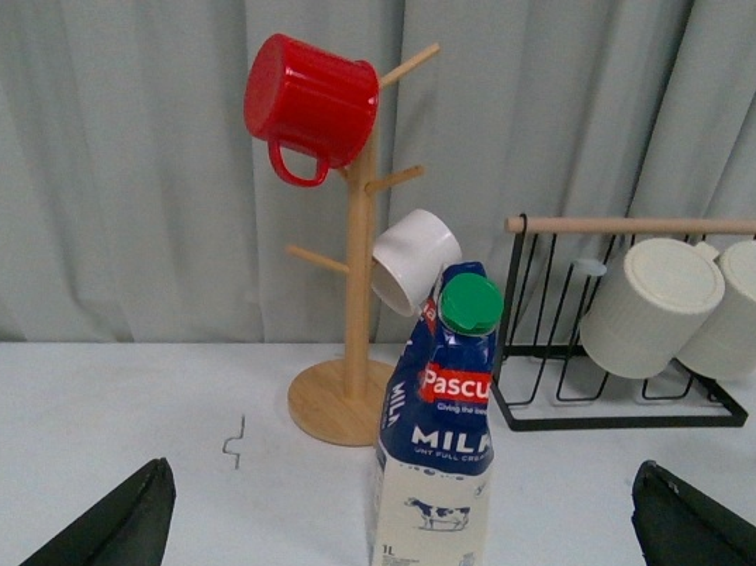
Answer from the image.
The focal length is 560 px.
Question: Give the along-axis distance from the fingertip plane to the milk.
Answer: 16.4 centimetres.

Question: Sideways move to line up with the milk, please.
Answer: Right: 4.5 centimetres.

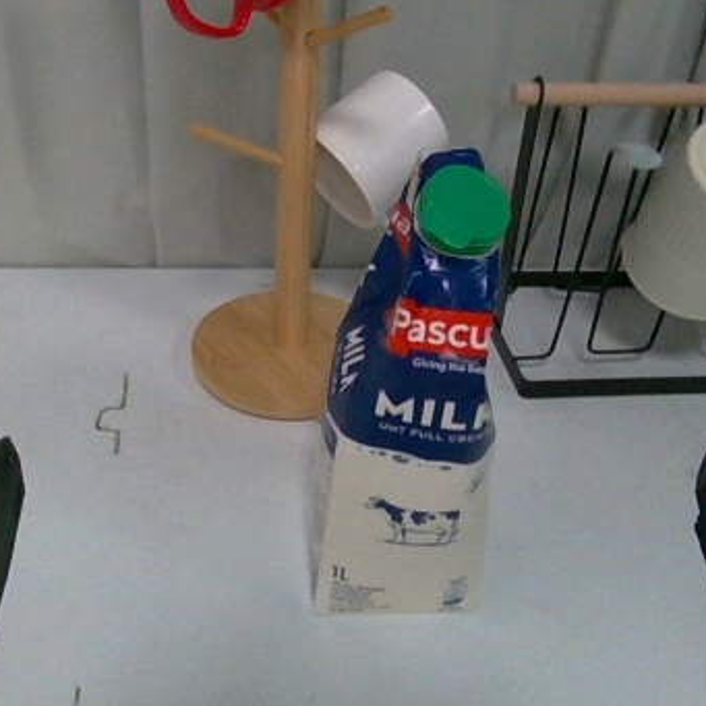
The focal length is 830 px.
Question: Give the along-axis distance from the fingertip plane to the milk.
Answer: 16.3 centimetres.

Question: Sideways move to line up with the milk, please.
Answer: Right: 4.5 centimetres.

